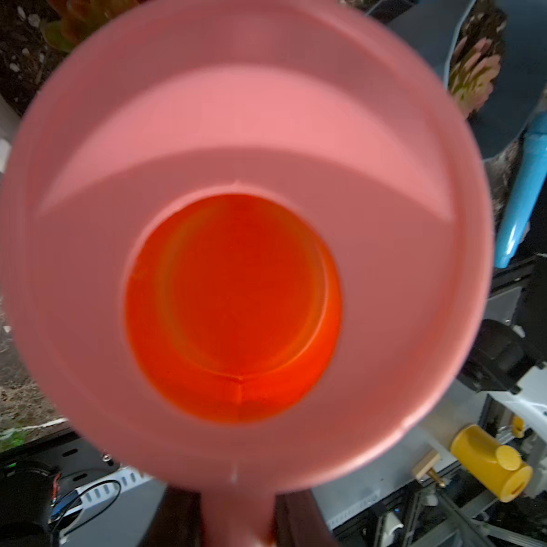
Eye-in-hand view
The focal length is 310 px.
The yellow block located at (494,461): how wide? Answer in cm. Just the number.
9.4
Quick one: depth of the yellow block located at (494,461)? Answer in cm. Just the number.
64.5
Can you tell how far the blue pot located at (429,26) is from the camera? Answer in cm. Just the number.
23.8
